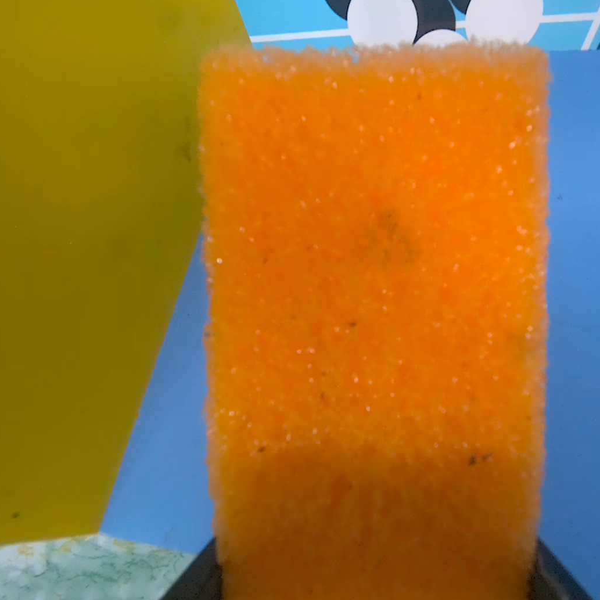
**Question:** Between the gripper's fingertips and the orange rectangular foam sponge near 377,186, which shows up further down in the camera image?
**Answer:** the gripper's fingertips

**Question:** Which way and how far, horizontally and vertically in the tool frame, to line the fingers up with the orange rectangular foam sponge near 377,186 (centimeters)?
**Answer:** right: 0.2cm and up: 7.7cm

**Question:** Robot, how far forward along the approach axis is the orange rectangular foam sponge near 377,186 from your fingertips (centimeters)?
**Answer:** 1.0cm

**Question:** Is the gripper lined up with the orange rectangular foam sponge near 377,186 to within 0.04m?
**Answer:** no

